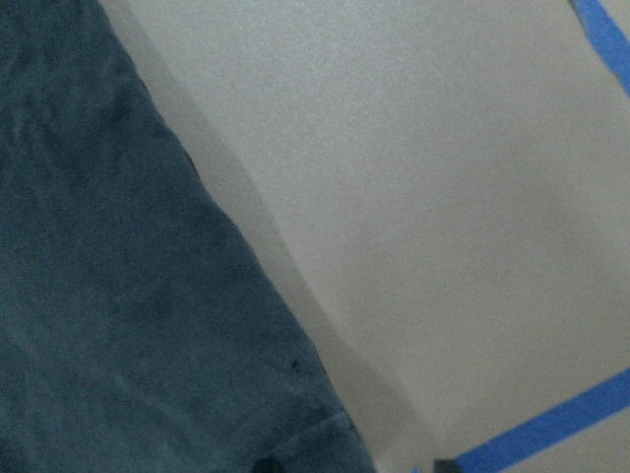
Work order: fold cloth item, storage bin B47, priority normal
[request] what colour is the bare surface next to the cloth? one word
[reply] Beige
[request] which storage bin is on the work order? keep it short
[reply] bin B47
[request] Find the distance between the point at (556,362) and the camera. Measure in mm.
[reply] around 146 millimeters
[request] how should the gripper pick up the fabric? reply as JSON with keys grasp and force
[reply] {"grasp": "pinch the fabric near its edge", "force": "gentle"}
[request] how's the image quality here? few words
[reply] dim, grainy and a bit soft
